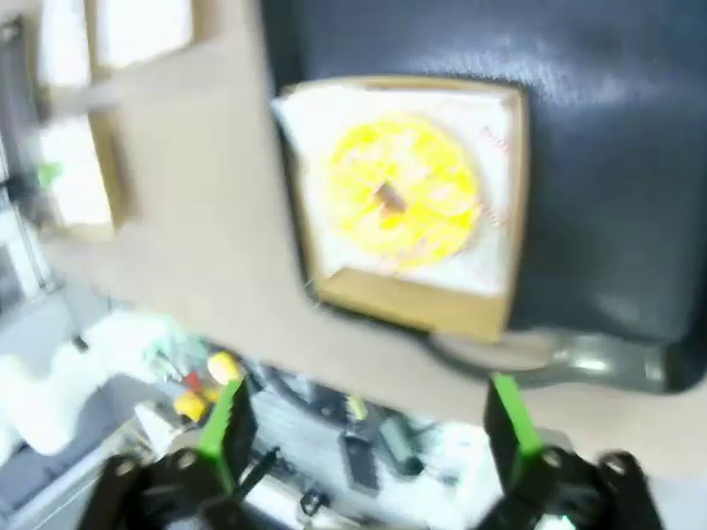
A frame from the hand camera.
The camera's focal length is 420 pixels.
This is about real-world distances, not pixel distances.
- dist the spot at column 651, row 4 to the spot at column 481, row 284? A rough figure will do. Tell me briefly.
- About 19 centimeters.
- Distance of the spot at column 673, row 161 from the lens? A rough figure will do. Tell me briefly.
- 18 centimeters or so.
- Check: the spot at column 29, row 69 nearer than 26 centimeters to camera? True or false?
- false
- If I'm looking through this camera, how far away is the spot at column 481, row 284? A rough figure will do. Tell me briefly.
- Around 25 centimeters.
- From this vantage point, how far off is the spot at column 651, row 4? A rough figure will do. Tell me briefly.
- Approximately 14 centimeters.
